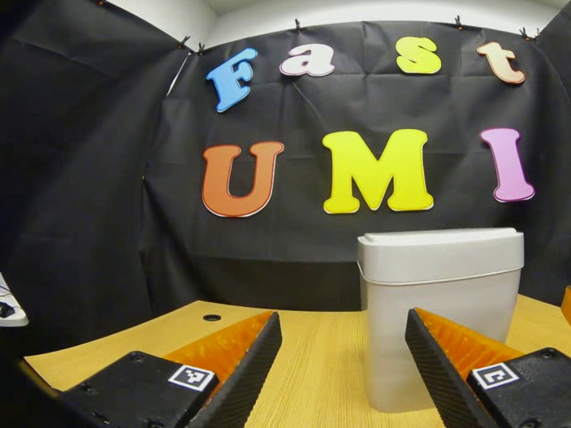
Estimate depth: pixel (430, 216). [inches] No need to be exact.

It's about 27in away.

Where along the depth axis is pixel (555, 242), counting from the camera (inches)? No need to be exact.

19in from the camera.

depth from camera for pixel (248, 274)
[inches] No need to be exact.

The camera is 32in from pixel (248, 274).

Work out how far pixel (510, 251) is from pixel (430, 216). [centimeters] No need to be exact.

roughly 54cm

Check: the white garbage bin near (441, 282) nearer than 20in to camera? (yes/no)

yes

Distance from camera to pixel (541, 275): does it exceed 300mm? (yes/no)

yes

